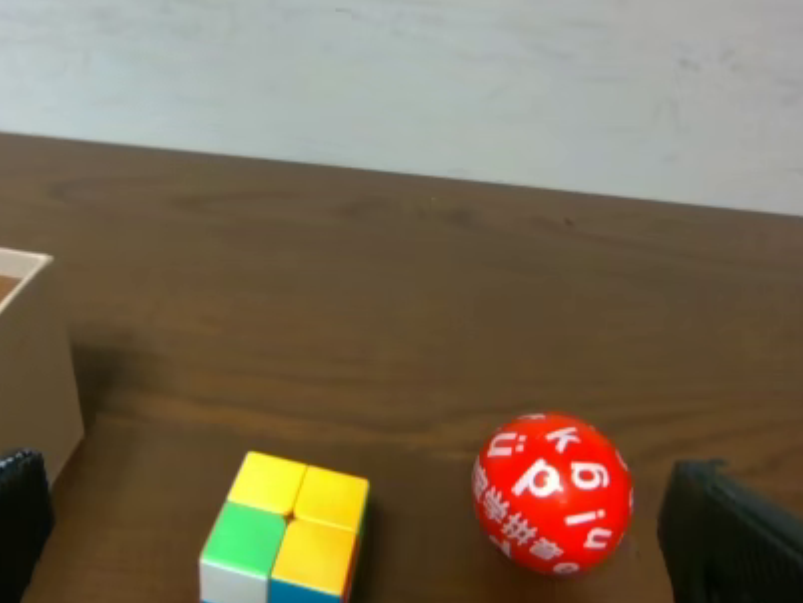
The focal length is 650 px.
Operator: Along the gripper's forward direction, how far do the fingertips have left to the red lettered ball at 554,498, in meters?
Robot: About 0.112 meters.
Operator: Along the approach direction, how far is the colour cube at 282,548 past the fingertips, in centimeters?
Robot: About 8.6 centimeters.
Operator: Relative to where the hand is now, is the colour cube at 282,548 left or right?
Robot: Left.
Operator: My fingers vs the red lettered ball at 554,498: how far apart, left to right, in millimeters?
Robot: 77 millimeters right.
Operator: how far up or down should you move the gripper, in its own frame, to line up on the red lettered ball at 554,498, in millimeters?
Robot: 106 millimeters down.
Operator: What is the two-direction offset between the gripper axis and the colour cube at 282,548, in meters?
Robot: 0.021 meters left, then 0.104 meters down.
